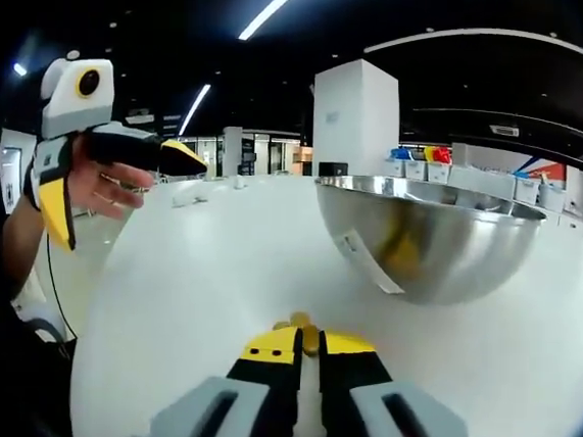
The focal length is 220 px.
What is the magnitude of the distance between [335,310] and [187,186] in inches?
44.46

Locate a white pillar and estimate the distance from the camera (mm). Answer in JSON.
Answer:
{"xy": [356, 117], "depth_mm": 2703}

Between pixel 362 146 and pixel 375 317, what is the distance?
2.918m

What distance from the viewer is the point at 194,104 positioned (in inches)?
182.12

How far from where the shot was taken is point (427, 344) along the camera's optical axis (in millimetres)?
101

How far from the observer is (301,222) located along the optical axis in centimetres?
38.6

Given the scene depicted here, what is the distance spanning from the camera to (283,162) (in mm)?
5983

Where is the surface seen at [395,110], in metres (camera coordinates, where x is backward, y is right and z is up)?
(-2.993, 1.707, 1.844)

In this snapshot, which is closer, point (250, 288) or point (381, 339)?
point (381, 339)

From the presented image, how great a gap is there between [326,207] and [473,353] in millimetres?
142

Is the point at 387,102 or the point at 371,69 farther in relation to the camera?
the point at 387,102

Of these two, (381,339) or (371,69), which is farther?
(371,69)

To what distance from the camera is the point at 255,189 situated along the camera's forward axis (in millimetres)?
855

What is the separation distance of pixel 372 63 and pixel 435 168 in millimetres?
2160

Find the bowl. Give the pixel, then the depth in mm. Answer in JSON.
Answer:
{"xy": [428, 235], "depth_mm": 77}

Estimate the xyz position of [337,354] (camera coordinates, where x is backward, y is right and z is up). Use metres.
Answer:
(-0.074, 0.018, -0.056)

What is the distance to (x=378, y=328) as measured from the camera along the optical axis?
125 mm

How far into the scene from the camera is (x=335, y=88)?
115.46 inches

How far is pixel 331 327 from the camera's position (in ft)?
0.429
